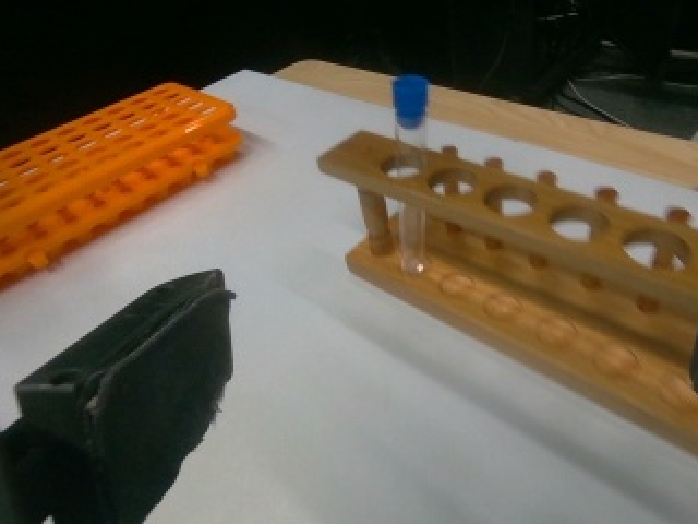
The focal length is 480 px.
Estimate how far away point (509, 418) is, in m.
0.22
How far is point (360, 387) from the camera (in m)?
0.24
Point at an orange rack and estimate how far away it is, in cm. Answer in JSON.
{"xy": [59, 186], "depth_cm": 34.1}
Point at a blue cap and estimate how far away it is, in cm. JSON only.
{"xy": [411, 84], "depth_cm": 20.7}
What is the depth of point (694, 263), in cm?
16.3
